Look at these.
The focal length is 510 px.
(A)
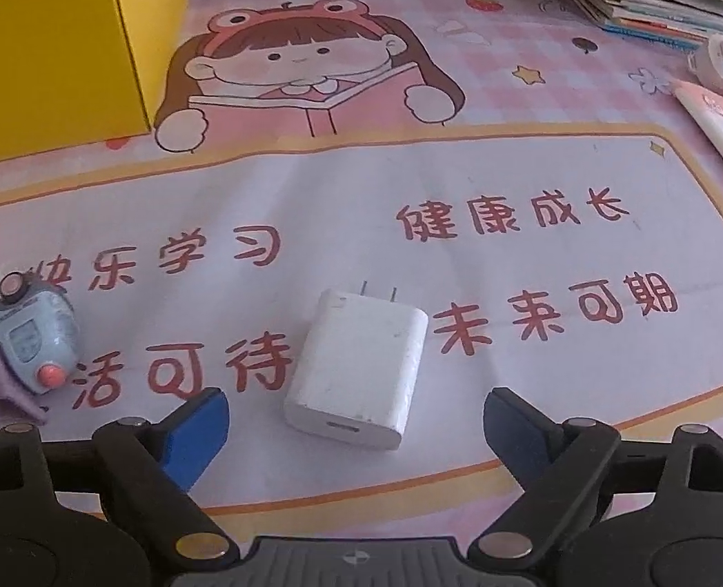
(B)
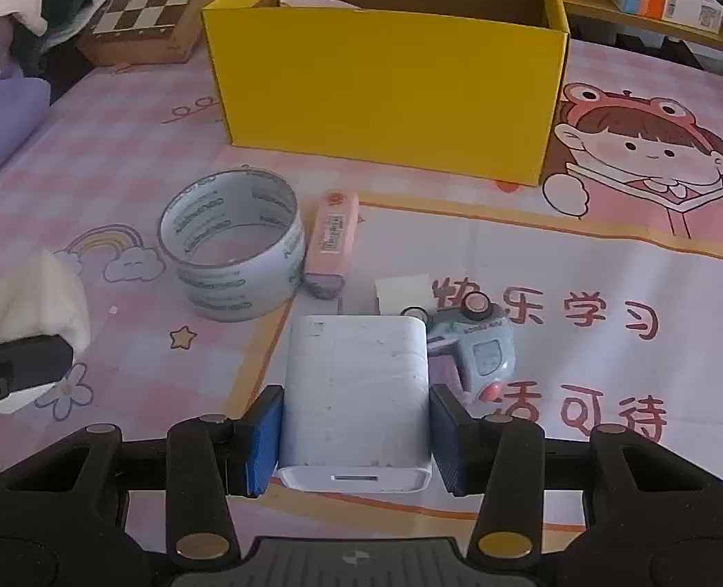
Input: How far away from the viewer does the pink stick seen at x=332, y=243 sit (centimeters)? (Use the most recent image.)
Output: 29.5 centimeters
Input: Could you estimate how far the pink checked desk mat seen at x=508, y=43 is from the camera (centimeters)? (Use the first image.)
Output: 38.3 centimeters
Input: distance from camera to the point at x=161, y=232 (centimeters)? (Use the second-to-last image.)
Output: 24.9 centimeters
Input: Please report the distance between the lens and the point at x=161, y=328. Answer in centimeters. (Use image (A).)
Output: 21.6 centimeters
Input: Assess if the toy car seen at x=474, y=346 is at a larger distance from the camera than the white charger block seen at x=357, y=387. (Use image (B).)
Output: yes
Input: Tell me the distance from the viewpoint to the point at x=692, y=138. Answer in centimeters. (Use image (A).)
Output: 32.5 centimeters
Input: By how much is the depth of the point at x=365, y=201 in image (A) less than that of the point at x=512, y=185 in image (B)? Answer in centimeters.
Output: 8.0 centimeters
